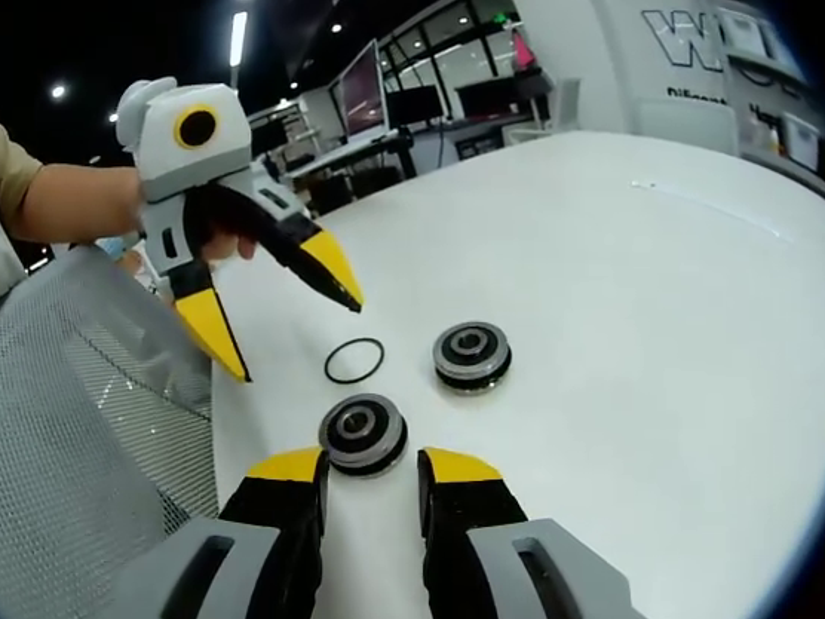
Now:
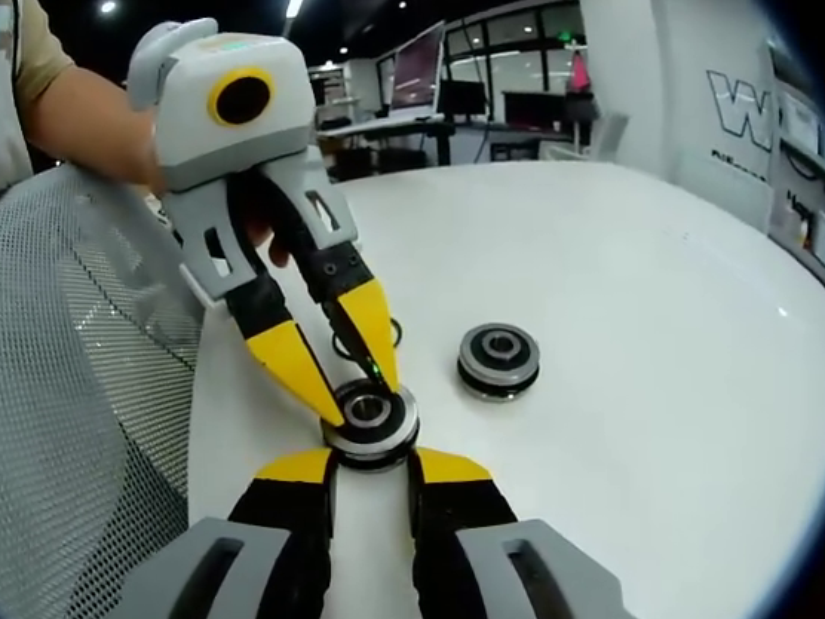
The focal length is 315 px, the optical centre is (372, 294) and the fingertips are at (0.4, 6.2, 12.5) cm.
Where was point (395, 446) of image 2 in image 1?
[384, 451]
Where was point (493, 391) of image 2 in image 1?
[471, 385]
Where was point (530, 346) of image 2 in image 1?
[497, 336]
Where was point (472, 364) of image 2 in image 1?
[445, 365]
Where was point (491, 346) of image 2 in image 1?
[460, 345]
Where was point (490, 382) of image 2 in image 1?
[465, 377]
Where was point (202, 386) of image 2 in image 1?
[221, 433]
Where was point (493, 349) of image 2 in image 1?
[462, 347]
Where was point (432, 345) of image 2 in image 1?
[412, 356]
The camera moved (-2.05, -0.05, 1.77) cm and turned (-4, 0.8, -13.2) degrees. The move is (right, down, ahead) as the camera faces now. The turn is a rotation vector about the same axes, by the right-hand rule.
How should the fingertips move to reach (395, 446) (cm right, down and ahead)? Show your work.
Match in image 1: (384, 451)
Lens distortion: too large to triangulate
Depth ~ 11.2 cm
Right of the camera ~ 0.9 cm
Down from the camera ~ 5.9 cm
From the fingertips = (right, down, depth) - fingertips = (0.9, 5.9, 11.2) - (0.4, 6.2, 12.5) = (0.5, -0.3, -1.3) cm
Would the fingertips close on that exact spot? yes
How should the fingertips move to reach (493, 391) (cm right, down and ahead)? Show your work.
Match in image 1: (471, 385)
Lens distortion: too large to triangulate
Depth ~ 13.8 cm
Right of the camera ~ 5.8 cm
Down from the camera ~ 4.6 cm
From the fingertips = (right, down, depth) - fingertips = (5.8, 4.6, 13.8) - (0.4, 6.2, 12.5) = (5.4, -1.6, 1.3) cm
Would the fingertips close on that exact spot? no
